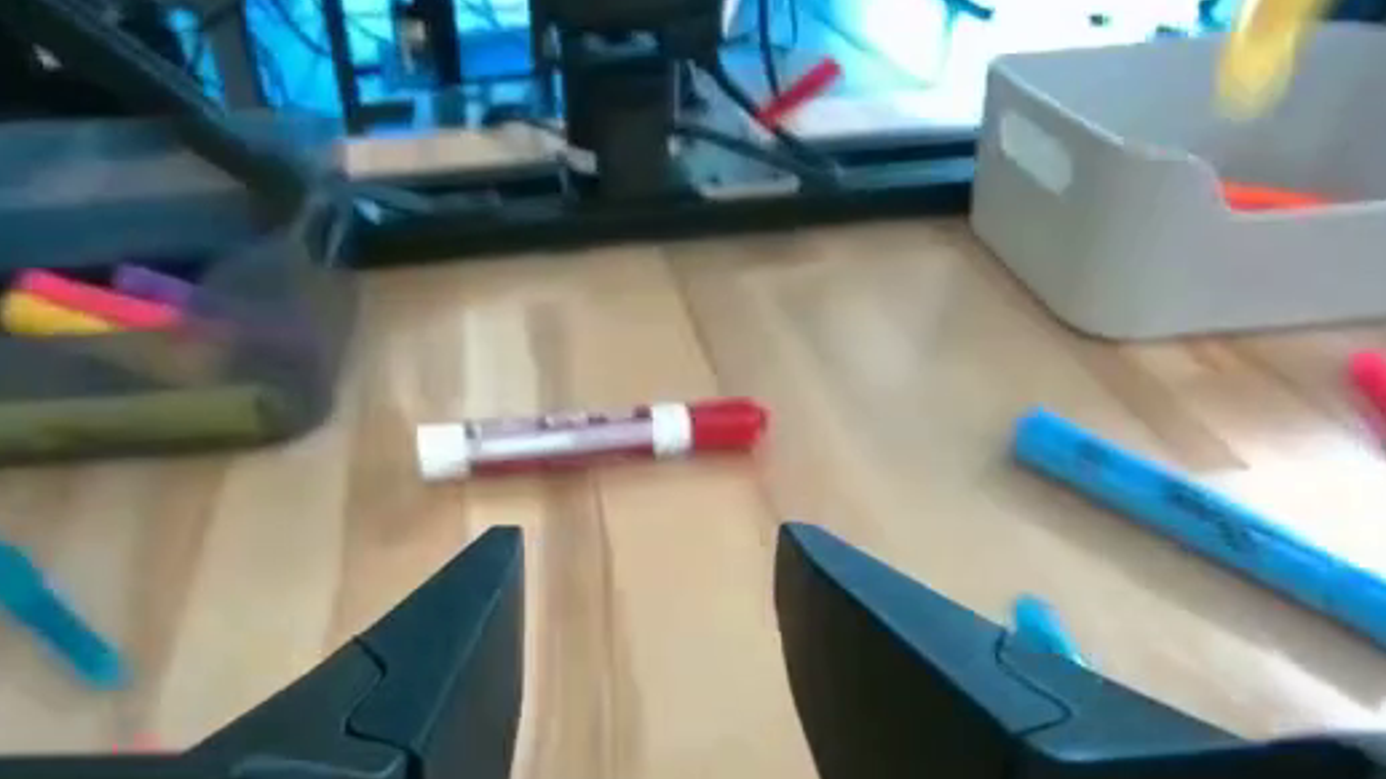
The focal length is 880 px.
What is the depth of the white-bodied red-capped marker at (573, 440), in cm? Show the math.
True size ~ 12.1 cm
Opposite edges: (415, 454), (767, 423)
Apparent size = sqrt((767 - 415)**2 + (454 - 423)**2) = 353 px
Distance from the camera = focal length * true size / apparent size = 880 * 12.1 / 353 = 30.2 cm
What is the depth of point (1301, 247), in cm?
32.4
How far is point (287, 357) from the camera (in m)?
0.306
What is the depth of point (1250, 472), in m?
0.291
